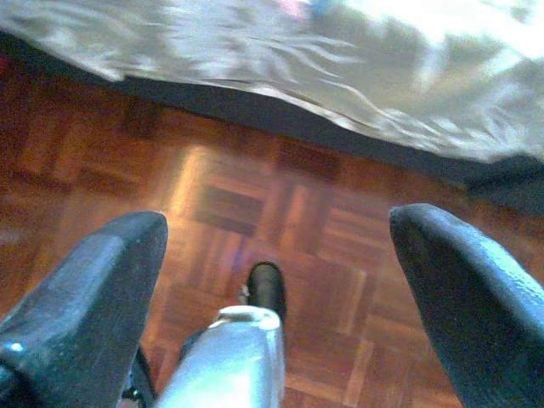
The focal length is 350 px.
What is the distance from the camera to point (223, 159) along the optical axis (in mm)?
679

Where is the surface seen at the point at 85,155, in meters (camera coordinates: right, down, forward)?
(-0.374, -0.090, 0.679)

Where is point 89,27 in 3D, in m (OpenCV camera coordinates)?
(-0.209, -0.197, 0.387)

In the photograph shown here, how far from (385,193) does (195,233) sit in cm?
38.2

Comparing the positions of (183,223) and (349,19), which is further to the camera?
(183,223)

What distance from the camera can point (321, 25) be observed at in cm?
31.4

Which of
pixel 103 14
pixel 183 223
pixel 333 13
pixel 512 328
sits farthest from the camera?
pixel 183 223

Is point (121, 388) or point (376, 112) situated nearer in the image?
point (121, 388)

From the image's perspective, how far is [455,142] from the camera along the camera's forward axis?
0.461 meters

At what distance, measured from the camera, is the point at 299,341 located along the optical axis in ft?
2.216

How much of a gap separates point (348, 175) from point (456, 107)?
0.302m

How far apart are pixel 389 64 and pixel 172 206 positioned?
483 mm

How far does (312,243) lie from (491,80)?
1.369 ft

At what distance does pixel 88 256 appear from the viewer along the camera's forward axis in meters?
0.068

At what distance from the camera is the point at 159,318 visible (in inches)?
26.17

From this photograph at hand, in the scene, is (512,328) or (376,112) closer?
(512,328)

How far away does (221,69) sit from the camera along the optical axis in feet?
1.338

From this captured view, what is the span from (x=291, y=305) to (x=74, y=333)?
25.65 inches

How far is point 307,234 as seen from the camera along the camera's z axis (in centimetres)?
67.7

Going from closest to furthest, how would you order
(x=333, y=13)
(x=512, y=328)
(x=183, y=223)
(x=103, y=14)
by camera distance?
(x=512, y=328) < (x=333, y=13) < (x=103, y=14) < (x=183, y=223)

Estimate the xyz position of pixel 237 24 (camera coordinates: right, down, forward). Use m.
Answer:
(-0.036, -0.172, 0.333)

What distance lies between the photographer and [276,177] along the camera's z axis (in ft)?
2.223

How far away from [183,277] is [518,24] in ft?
2.017
